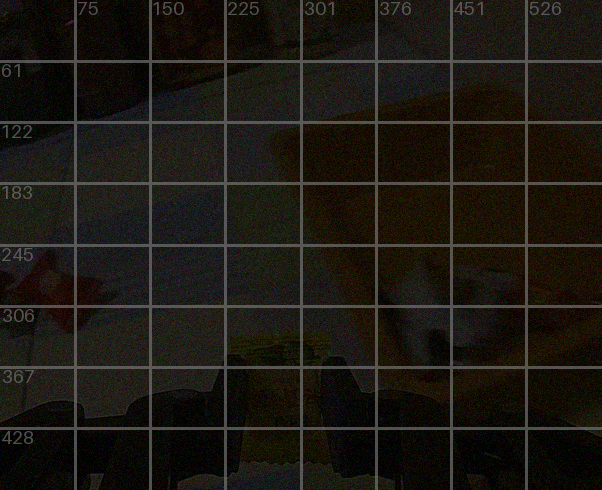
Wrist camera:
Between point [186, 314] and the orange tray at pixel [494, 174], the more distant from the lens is the orange tray at pixel [494, 174].
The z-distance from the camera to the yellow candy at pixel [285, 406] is 13.2 cm.
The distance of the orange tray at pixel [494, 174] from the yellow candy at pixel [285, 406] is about 37.7 cm.
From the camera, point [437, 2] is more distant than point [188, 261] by 18.0 cm.
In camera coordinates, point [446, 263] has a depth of 38.4 cm.
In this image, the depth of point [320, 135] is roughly 42.9 cm.
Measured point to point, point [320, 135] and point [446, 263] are 13.8 cm apart.
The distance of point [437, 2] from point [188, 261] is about 43.1 cm.
